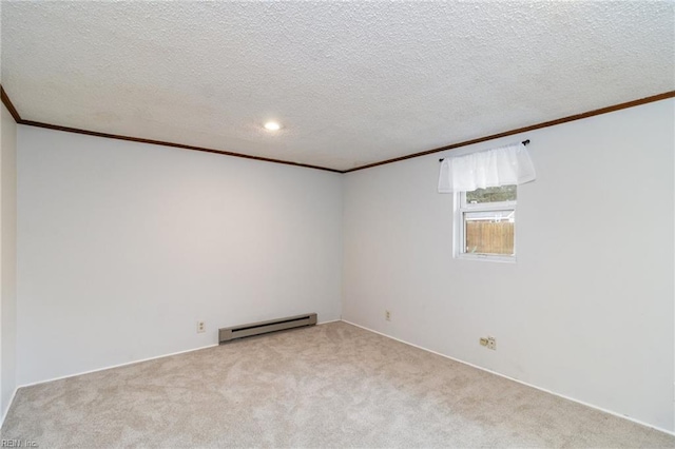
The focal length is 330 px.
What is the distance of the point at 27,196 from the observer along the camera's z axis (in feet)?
9.36

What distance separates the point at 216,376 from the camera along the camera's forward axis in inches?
118

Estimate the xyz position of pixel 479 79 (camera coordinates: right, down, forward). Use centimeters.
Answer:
(86, -88, 202)

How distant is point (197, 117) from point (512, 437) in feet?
10.6

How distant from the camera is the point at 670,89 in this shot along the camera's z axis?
2109 millimetres

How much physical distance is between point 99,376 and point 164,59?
9.22 feet

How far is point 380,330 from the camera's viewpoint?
433cm

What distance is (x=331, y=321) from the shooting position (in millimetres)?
4848

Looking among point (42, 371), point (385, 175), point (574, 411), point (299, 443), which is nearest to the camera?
point (299, 443)

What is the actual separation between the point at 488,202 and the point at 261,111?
2297 mm

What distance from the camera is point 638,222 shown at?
2318mm

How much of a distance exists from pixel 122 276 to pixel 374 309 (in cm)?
291

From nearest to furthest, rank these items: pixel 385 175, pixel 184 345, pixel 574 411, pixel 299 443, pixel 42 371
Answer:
pixel 299 443 < pixel 574 411 < pixel 42 371 < pixel 184 345 < pixel 385 175

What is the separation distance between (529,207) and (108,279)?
13.0ft

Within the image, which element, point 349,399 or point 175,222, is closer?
point 349,399

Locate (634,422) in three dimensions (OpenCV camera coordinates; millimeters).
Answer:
(2042, 1360, 2295)

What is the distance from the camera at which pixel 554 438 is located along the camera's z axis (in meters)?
2.13

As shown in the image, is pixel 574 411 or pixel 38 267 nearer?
pixel 574 411

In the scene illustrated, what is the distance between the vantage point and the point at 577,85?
2084 millimetres

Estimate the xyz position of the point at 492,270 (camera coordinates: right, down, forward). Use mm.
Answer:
(1469, 436, 3174)

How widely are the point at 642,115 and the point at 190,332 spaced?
4.42m

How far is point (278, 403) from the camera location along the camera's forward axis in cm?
254
